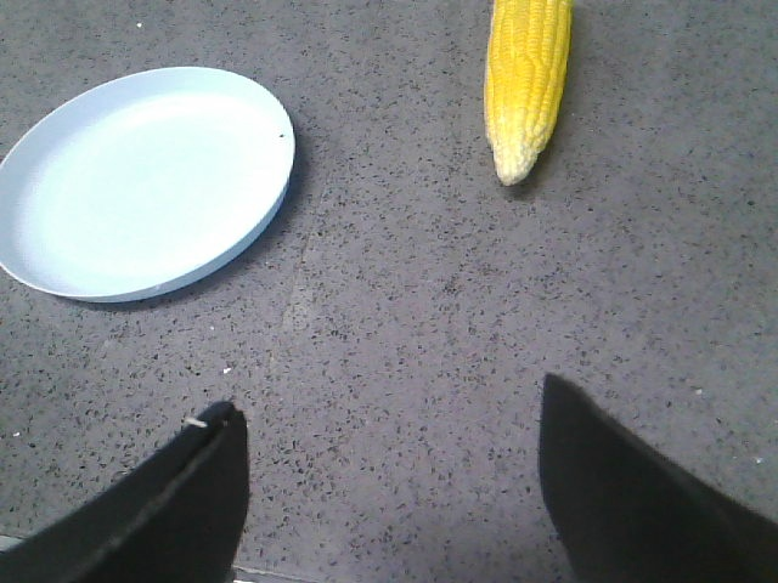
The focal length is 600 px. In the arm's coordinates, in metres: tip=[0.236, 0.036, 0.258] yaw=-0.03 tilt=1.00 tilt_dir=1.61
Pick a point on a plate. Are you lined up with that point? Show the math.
Plate: pixel (147, 179)
Going straight down, the gripper lands: below the picture
Offset right in the picture ≈ -0.169 m
Offset up in the picture ≈ 0.234 m
Picture right, in the arm's axes = (cos(yaw), sin(yaw)) = (cos(-0.03), sin(-0.03)) = (1.000, -0.030)
Picture up, in the arm's axes = (-sin(yaw), cos(yaw)) = (0.030, 1.000)
Move = offset right × picture right + offset up × picture up = -0.169 × (1.000, -0.030) + 0.234 × (0.030, 1.000) = (-0.162, 0.239) m
Goal = tip + move = (0.236, 0.036) + (-0.162, 0.239) = (0.074, 0.275) m
Length of the move = √((-0.162)² + 0.239²) = 0.289 m
Lined up (within 0.02 m)? 0.289 ≥ 0.02, so no
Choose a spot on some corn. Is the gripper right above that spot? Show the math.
Corn: pixel (525, 75)
Going straight down, the gripper lands: below the picture
Offset right in the picture ≈ 0.066 m
Offset up in the picture ≈ 0.252 m
Picture right, in the arm's axes = (cos(yaw), sin(yaw)) = (cos(-0.03), sin(-0.03)) = (1.000, -0.030)
Picture up, in the arm's axes = (-sin(yaw), cos(yaw)) = (0.030, 1.000)
Move = offset right × picture right + offset up × picture up = 0.066 × (1.000, -0.030) + 0.252 × (0.030, 1.000) = (0.074, 0.250) m
Goal = tip + move = (0.236, 0.036) + (0.074, 0.250) = (0.310, 0.286) m
Length of the move = √(0.074² + 0.250²) = 0.261 m
Lined up (within 0.02 m)? 0.261 ≥ 0.02, so no
